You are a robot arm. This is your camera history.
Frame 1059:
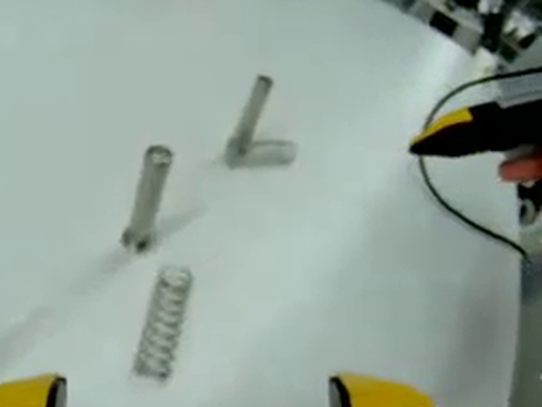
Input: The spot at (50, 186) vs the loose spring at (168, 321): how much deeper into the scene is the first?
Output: about 2.6 centimetres
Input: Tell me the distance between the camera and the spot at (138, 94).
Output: about 29.5 centimetres
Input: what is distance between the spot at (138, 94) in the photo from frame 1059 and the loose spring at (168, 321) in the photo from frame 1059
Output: about 19.4 centimetres
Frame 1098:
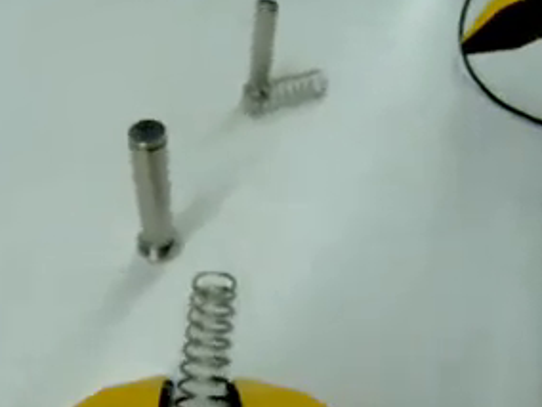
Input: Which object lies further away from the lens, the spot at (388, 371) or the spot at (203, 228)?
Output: the spot at (203, 228)
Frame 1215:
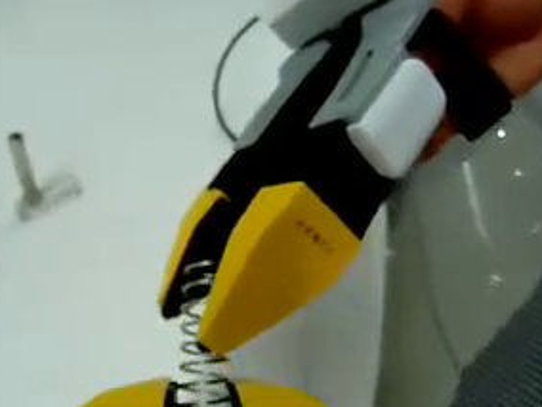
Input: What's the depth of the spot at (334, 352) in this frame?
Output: about 22.6 centimetres
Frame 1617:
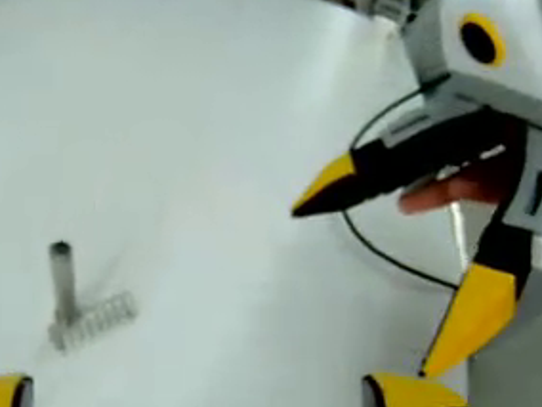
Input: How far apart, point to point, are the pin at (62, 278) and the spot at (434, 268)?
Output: about 29.7 centimetres
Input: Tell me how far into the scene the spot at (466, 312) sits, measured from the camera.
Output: about 14.0 centimetres
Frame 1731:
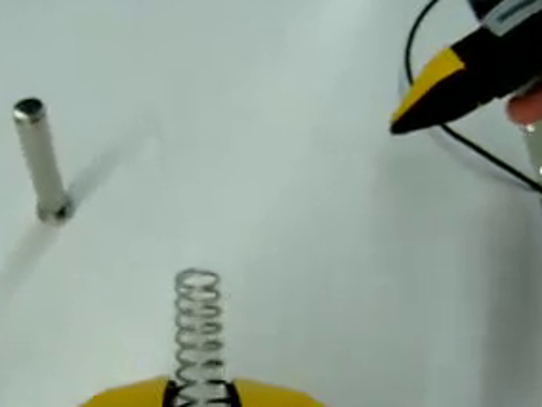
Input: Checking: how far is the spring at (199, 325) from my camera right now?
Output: about 14.4 centimetres
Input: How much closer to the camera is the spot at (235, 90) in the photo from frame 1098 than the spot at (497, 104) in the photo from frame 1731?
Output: 9.1 centimetres
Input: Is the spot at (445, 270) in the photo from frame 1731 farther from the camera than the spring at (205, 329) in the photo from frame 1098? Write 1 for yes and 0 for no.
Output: 1
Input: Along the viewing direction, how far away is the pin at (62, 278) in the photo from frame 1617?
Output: about 17.9 centimetres
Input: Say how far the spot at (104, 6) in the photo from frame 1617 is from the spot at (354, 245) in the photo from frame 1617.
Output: about 70.7 centimetres
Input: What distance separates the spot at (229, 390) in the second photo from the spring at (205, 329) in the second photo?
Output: about 3.3 centimetres
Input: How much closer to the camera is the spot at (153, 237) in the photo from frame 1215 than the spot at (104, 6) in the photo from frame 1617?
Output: 44.7 centimetres
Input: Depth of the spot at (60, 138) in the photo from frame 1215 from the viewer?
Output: about 32.7 centimetres
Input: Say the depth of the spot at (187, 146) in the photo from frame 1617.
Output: about 37.7 centimetres
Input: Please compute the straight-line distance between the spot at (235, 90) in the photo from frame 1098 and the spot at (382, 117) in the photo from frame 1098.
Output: about 9.0 centimetres
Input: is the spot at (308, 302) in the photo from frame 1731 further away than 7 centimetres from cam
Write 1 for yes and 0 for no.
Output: 1
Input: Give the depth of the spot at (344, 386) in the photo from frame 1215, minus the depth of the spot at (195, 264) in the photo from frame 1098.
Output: 5.8 centimetres
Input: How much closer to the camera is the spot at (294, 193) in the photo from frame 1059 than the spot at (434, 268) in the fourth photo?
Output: 6.1 centimetres
